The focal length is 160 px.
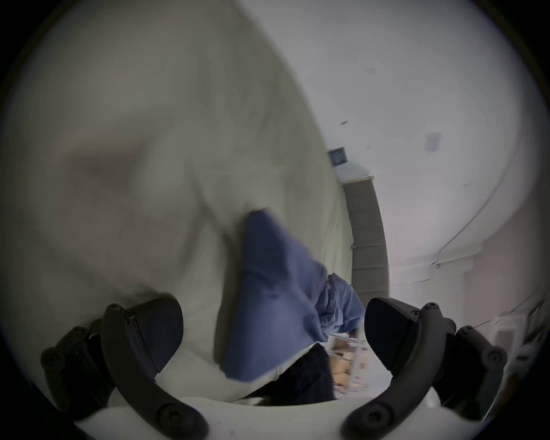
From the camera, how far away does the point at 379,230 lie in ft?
3.433

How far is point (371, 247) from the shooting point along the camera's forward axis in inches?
40.71

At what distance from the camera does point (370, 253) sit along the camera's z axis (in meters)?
1.015
